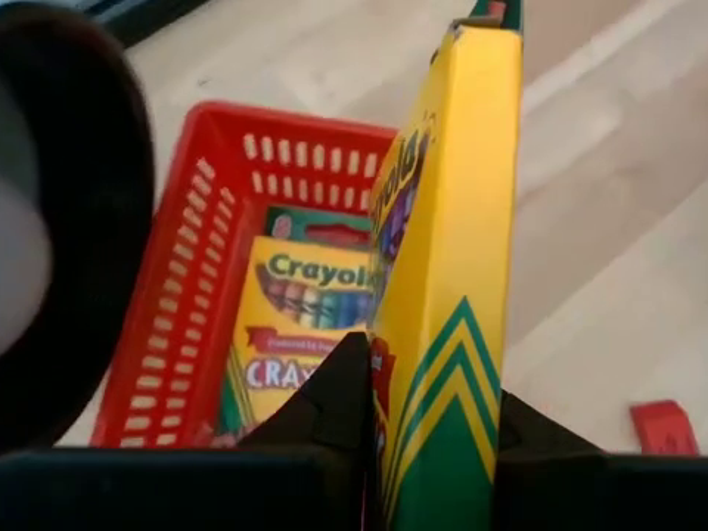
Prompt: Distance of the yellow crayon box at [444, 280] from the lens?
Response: 71 mm

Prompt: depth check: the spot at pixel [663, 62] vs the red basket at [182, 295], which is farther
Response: the spot at pixel [663, 62]

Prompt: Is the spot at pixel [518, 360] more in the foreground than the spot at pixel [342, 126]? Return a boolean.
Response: false

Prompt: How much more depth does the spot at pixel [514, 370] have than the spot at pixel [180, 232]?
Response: 39 mm

